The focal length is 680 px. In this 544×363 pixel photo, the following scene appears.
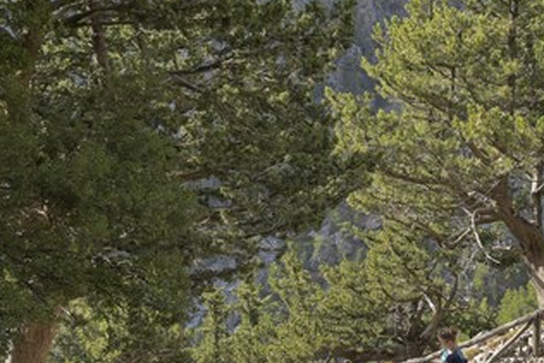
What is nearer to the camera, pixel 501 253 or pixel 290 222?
pixel 290 222

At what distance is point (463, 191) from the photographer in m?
16.0

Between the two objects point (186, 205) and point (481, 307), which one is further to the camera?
point (481, 307)

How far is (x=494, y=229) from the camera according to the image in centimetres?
2011

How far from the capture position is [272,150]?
936 centimetres

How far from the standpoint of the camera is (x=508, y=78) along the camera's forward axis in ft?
50.2

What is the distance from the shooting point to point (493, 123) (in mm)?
13258

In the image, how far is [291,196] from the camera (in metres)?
9.89

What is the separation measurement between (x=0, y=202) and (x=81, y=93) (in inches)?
83.7

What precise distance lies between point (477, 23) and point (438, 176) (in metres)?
3.59

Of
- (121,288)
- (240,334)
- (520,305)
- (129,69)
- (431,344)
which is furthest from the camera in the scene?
(520,305)

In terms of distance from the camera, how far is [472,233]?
17245 millimetres

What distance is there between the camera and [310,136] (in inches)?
389

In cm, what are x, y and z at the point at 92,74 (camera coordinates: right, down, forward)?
(-228, -135, 925)

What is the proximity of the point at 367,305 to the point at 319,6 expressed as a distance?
12.2m

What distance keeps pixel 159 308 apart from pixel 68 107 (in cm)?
239

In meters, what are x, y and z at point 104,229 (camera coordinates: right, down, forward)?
(-1.49, 0.45, 6.34)

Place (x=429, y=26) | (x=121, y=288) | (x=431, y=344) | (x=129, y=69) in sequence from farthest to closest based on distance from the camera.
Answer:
(x=431, y=344), (x=429, y=26), (x=129, y=69), (x=121, y=288)

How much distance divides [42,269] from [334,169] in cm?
495

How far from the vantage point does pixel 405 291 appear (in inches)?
765

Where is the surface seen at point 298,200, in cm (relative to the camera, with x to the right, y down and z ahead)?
(40, 28, 985)

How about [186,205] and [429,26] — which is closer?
[186,205]

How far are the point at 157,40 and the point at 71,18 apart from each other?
192 cm
